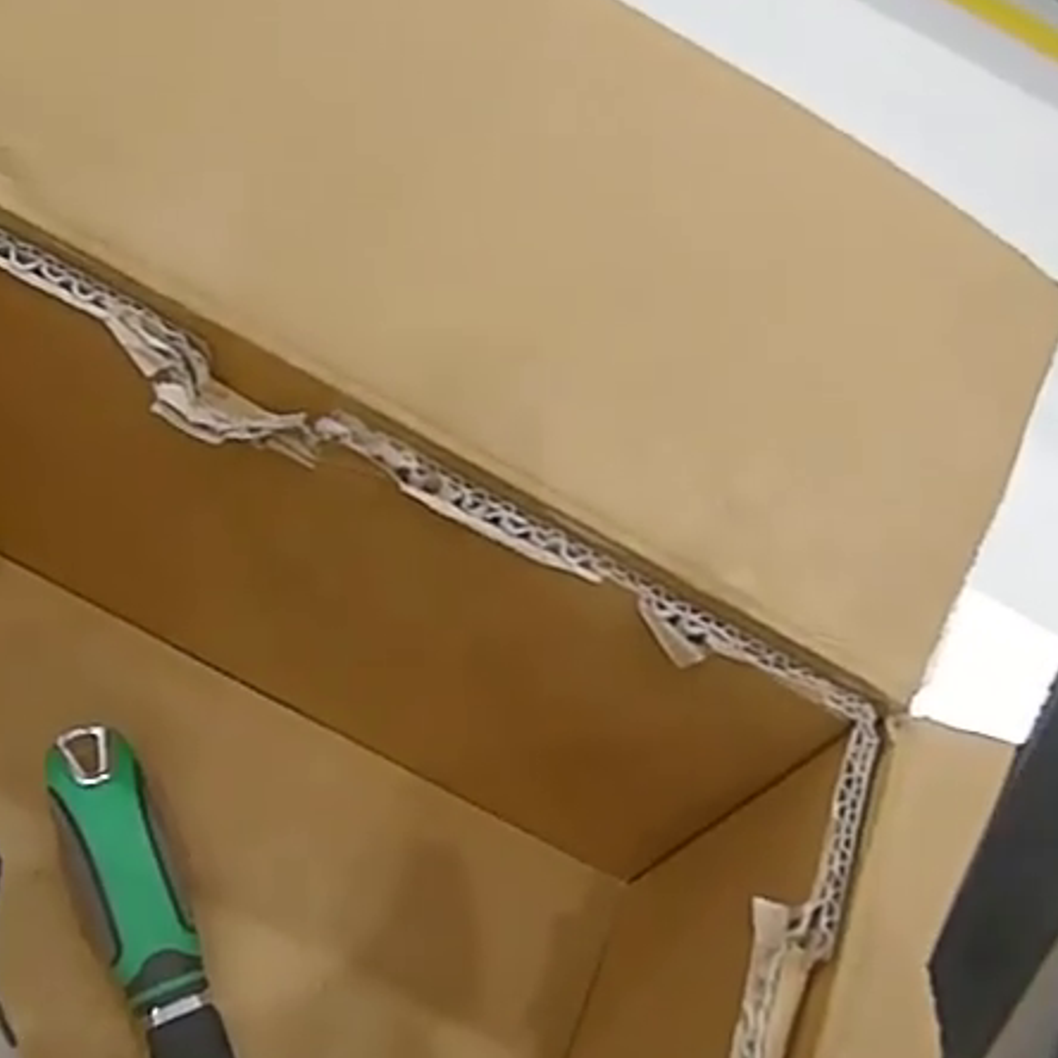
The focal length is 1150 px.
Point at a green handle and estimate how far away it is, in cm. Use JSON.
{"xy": [127, 890], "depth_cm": 32.4}
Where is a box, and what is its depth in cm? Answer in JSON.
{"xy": [201, 294], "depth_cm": 25.9}
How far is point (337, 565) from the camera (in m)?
0.306
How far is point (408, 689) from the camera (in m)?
0.343
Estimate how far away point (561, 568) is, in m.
0.267
